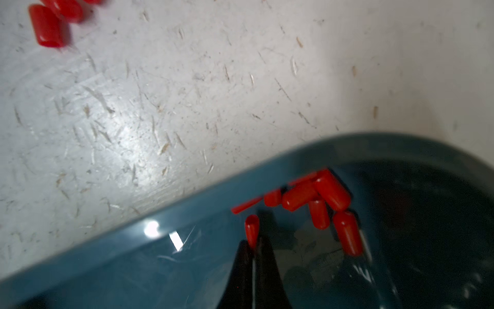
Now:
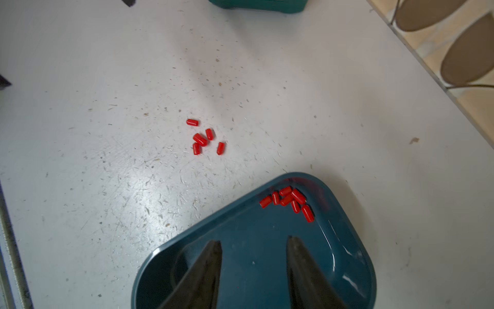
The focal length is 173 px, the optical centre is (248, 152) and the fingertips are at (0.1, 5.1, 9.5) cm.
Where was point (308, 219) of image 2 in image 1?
[347, 250]
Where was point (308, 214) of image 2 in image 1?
[351, 236]
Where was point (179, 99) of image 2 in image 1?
out of view
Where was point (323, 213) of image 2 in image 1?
[387, 236]
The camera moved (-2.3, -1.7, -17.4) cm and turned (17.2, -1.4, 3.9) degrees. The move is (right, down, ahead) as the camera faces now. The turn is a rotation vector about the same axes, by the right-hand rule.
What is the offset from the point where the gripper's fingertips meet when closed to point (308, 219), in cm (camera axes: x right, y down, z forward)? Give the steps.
In image 1: (347, 250)
Lens distortion: small
With the camera's turn undone = (347, 250) rotated by (-17.2, 1.4, -3.9) degrees = (390, 328)
Parallax in y = 328 - 219 = 109 px
Pixels from centre = 328 - 152 = 176 px
Depth = (focal length × move down - pixels from centre × move ahead) / parallax = (173 × (-1.7) - 176 × (-17.4)) / 109 = (-294.1 - (-3062.4)) / 109 = 2768.3 / 109 = 25.4 cm
Right of the camera ≈ 8.7 cm
Down from the camera ≈ 9.2 cm
From the fingertips = (right, down, depth) - fingertips = (8.7, 9.2, 25.4) - (0.1, 5.1, 9.5) = (8.6, 4.1, 15.9) cm
Would closing now pinch that exact spot? no
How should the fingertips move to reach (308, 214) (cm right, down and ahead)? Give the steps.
In image 1: (351, 236)
Lens distortion: small
With the camera's turn undone = (351, 236) rotated by (-17.2, 1.4, -3.9) degrees = (390, 306)
Parallax in y = 306 - 214 = 92 px
Pixels from centre = 306 - 152 = 154 px
Depth = (focal length × move down - pixels from centre × move ahead) / parallax = (173 × (-1.7) - 154 × (-17.4)) / 92 = (-294.1 - (-2679.6)) / 92 = 2385.5 / 92 = 25.9 cm
Right of the camera ≈ 9.0 cm
Down from the camera ≈ 8.7 cm
From the fingertips = (right, down, depth) - fingertips = (9.0, 8.7, 25.9) - (0.1, 5.1, 9.5) = (8.9, 3.6, 16.4) cm
Would closing now pinch that exact spot? no
